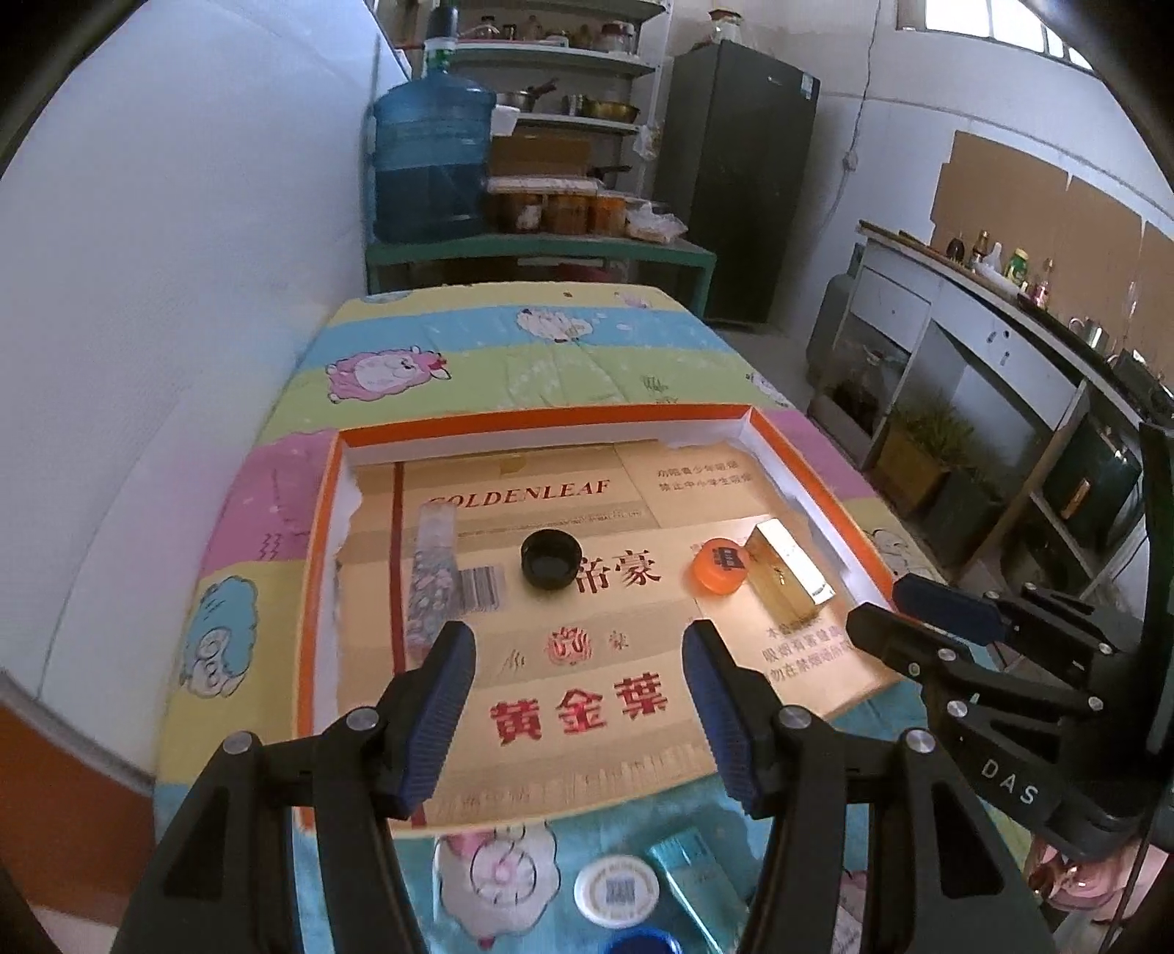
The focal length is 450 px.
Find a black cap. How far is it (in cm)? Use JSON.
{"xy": [552, 555], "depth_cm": 22.4}
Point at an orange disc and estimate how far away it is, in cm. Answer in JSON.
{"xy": [719, 568], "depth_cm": 22.7}
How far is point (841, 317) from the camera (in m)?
1.33
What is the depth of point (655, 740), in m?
0.17
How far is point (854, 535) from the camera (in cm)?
24.0
